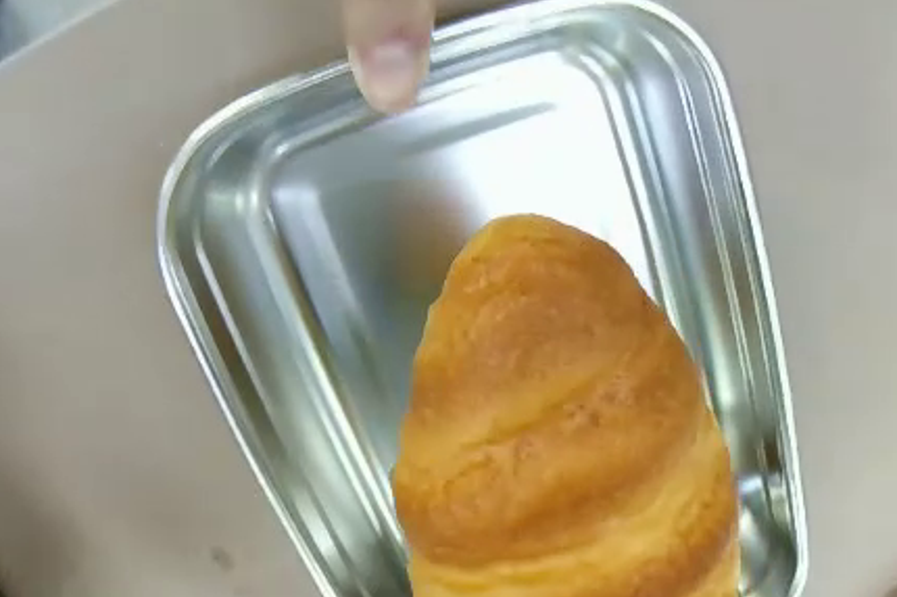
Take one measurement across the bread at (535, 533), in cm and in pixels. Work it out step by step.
Real size ≈ 4.8 cm
Endpoints: (410, 553), (734, 502)
Apparent size = √((734 - 410)² + (553 - 502)²) = 328 px
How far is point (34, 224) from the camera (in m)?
0.184
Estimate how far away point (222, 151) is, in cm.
15.6
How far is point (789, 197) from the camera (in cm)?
22.0
